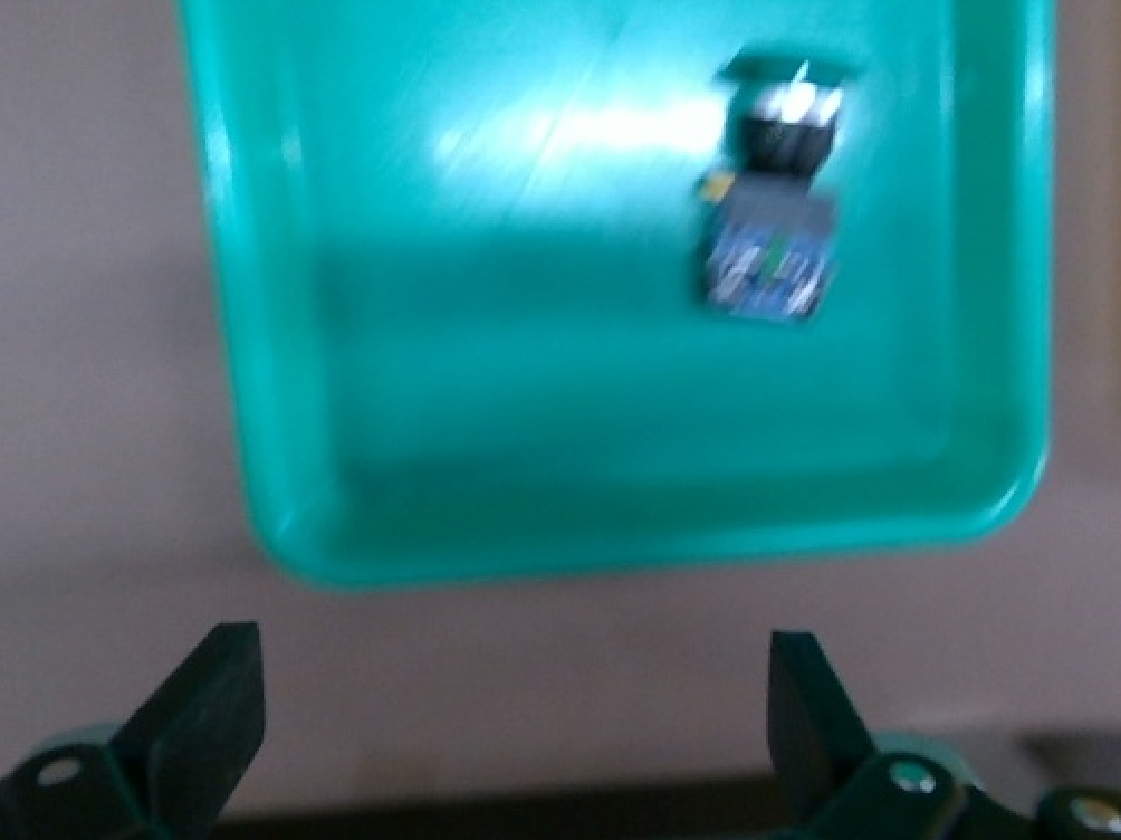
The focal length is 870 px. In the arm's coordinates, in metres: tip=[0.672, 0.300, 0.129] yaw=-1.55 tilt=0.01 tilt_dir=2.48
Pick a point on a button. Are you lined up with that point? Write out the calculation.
Button: at (775, 211)
Spot straight below the gripper: (549, 464)
Offset right in the image: about 0.069 m
Offset up in the image: about 0.084 m
Image right, in the arm's axes = (cos(yaw), sin(yaw)) = (cos(-1.55), sin(-1.55)) = (0.021, -1.000)
Image up, in the arm's axes = (-sin(yaw), cos(yaw)) = (1.000, 0.021)
Move = offset right * image right + offset up * image up = 0.069 * (0.021, -1.000) + 0.084 * (1.000, 0.021) = (0.085, -0.067) m
New position = tip + move = (0.672, 0.300) + (0.085, -0.067) = (0.757, 0.233) m
Length of the move = sqrt(0.085^2 + (-0.067)^2) = 0.108 m
Lined up (within 0.02 m)? 0.108 >= 0.02, so no
